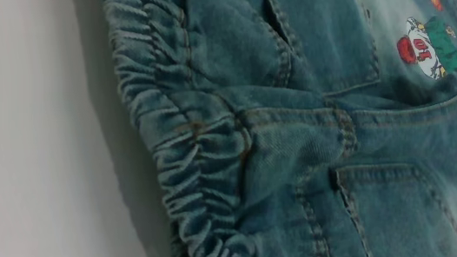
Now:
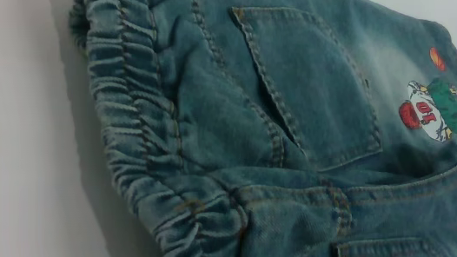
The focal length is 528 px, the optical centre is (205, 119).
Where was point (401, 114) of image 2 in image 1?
[399, 48]
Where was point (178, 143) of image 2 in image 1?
[187, 53]
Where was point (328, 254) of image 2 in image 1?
[328, 178]
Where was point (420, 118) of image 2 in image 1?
[417, 54]
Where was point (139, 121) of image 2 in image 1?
[149, 27]
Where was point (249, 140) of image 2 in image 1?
[258, 55]
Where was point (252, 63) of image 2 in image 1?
out of view
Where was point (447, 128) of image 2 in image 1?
[441, 67]
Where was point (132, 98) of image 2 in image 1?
[142, 2]
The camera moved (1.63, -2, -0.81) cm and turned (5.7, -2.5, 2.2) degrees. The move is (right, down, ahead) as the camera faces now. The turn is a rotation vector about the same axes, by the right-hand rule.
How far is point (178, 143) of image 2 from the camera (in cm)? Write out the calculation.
In image 1: (187, 53)
Lens distortion: small
Without the rotation = (187, 53) rotated by (-5.7, 2.5, -2.2) degrees = (209, 106)
Shift in y = 106 - 143 = -37 px
Pixels from centre = 106 - 119 = -13 px
Depth = (focal length · move down - pixels from centre · move ahead) / shift = (528 · (-2) - (-13) · (-0.81)) / (-37) = (-1056 - 10.53) / (-37) = -1066.53 / (-37) = 28.8 cm
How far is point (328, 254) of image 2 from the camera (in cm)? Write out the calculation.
In image 1: (328, 178)
Lens distortion: small
Without the rotation = (328, 178) rotated by (-5.7, 2.5, -2.2) degrees = (358, 228)
Shift in x = 358 - 328 = 30 px
Pixels from centre = 358 - 205 = 153 px
Depth = (focal length · move right - pixels from centre · move ahead) / shift = (528 · 1.63 - 153 · (-0.81)) / 30 = (860.64 - (-123.93)) / 30 = 984.57 / 30 = 32.8 cm
